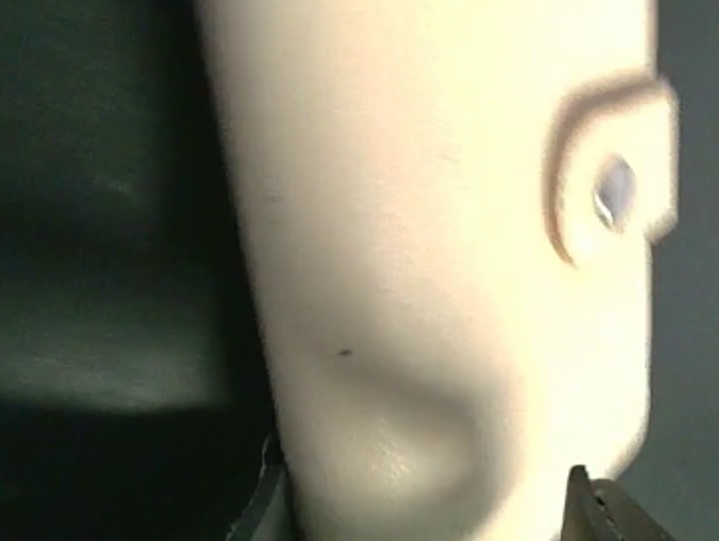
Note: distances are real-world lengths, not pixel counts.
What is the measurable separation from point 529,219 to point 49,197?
5.6 centimetres

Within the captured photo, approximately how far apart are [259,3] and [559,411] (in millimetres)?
69

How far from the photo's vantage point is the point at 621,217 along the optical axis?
110 mm

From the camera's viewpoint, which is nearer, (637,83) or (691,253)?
(637,83)

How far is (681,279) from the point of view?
176 mm

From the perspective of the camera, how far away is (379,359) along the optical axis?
0.088 m

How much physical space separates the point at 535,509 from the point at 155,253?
64mm

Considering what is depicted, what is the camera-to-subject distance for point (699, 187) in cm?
17.4

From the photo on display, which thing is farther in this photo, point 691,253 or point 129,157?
point 691,253

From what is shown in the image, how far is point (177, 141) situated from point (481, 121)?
3.4cm

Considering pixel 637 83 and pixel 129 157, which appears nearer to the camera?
pixel 129 157

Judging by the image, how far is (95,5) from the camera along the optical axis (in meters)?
0.078

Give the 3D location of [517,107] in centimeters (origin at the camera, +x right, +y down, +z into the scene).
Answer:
(1.9, -2.0, 9.4)

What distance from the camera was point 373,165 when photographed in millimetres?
82

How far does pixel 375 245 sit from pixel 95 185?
0.096 feet

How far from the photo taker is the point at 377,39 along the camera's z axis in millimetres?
79

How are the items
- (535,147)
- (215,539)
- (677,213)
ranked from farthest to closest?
(677,213), (535,147), (215,539)

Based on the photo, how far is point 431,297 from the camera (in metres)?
0.090

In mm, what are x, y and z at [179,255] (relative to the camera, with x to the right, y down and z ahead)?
(-20, -2, 89)

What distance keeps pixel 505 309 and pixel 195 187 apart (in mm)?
40

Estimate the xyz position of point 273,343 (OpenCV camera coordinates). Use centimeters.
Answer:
(-0.9, 0.8, 8.9)

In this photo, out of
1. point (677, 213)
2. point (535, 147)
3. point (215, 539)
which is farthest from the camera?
point (677, 213)

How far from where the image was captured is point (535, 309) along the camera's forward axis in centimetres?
10.3
